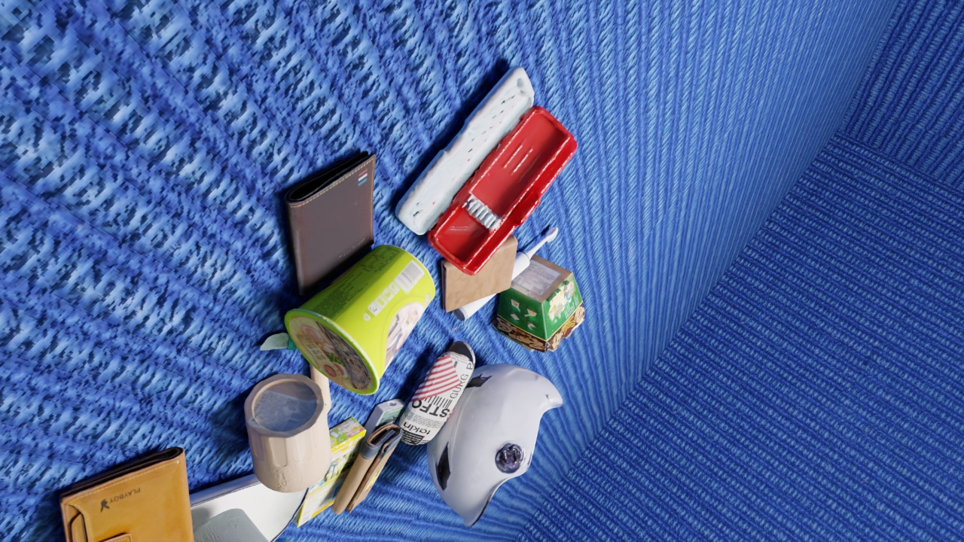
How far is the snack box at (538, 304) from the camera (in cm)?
106.6
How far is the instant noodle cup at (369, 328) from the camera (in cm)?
68.4
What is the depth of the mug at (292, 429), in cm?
73.2
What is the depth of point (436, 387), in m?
0.975
